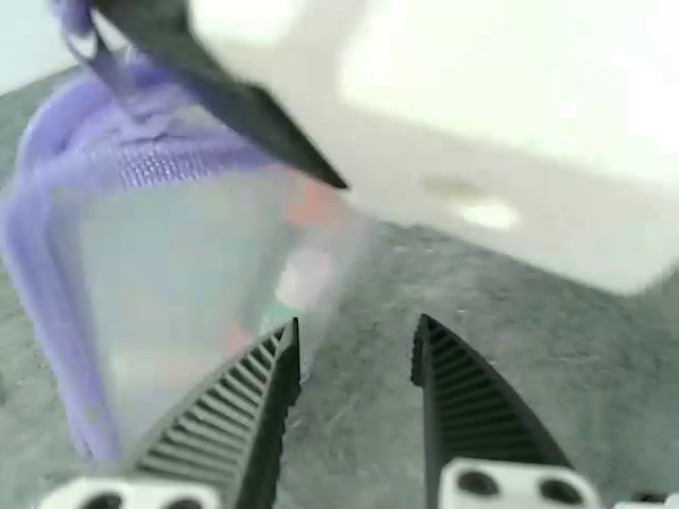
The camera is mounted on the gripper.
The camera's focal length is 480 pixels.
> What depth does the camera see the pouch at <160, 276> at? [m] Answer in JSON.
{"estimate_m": 0.332}
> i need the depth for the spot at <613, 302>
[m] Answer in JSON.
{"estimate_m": 0.334}
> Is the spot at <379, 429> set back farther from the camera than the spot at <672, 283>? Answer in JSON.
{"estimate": false}
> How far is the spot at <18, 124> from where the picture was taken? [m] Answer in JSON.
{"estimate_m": 0.386}
